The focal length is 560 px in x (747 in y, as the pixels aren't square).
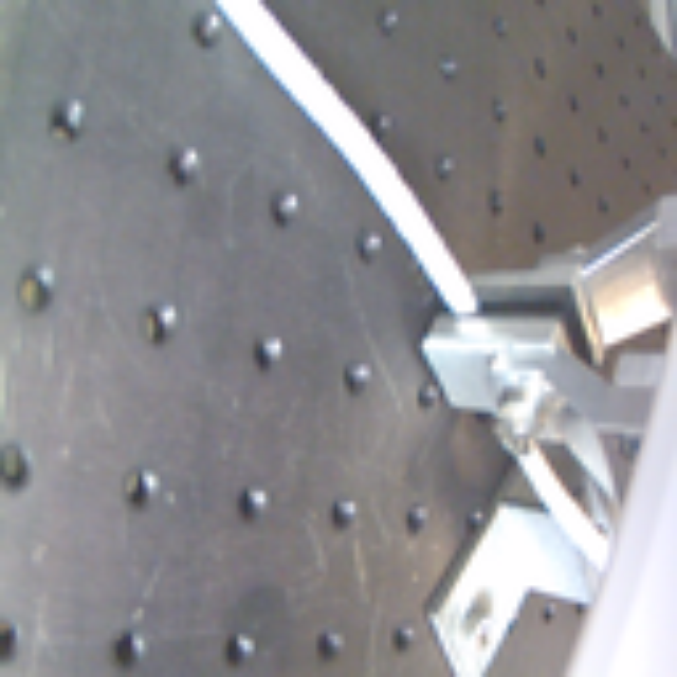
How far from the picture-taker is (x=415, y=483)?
0.468ft

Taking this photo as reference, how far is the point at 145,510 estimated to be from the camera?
101 mm

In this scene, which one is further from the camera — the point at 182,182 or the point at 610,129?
the point at 610,129

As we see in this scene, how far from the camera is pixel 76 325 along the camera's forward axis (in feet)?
0.310

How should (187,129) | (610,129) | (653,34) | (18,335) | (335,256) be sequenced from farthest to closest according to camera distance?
(653,34), (610,129), (335,256), (187,129), (18,335)

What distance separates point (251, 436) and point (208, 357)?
1.6 centimetres

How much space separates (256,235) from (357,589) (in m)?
0.068

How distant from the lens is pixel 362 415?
133mm

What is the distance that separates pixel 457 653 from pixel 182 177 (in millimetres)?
121

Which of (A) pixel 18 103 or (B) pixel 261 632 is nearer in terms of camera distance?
(A) pixel 18 103

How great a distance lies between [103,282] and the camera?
0.098 metres

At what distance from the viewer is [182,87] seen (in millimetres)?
108

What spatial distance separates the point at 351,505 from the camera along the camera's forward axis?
130 millimetres

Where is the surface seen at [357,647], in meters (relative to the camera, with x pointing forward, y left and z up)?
(0.130, -0.006, -0.058)

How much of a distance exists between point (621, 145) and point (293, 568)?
207mm

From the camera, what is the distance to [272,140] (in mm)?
120

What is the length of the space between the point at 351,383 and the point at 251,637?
5.0cm

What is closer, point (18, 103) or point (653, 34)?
point (18, 103)

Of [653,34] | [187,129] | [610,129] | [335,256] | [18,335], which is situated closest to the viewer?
[18,335]

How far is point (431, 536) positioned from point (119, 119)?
110 millimetres

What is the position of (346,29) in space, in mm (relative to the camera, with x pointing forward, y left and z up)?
(134, -3, 59)

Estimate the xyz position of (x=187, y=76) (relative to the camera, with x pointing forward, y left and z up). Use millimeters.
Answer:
(109, 30, 41)

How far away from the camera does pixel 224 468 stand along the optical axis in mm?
111
